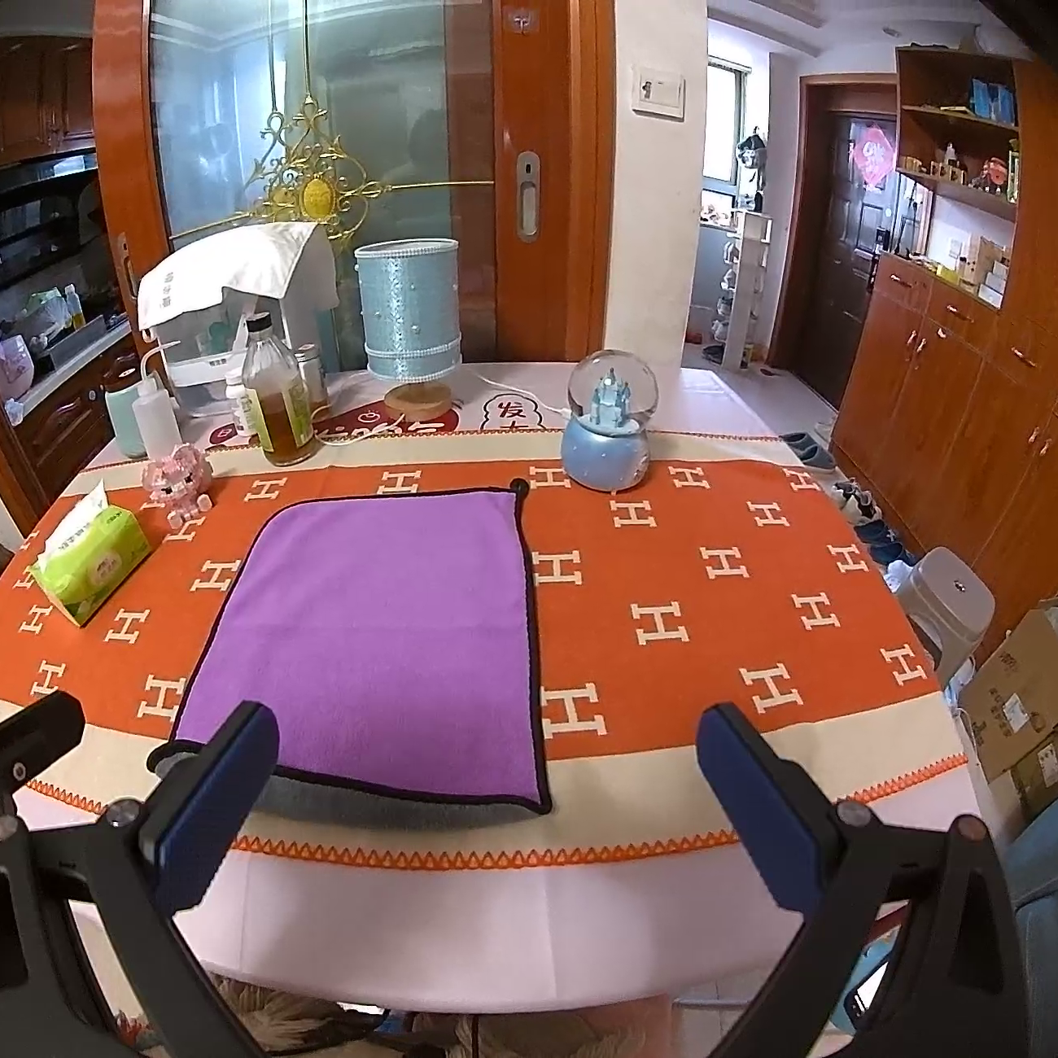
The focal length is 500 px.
What's the blue snow globe's width? Report lengths in inches. Roughly is fine.

3 inches.

What is the distance between the camera and the pink toy? Report lengths in inches. Roughly is fine.

20 inches.

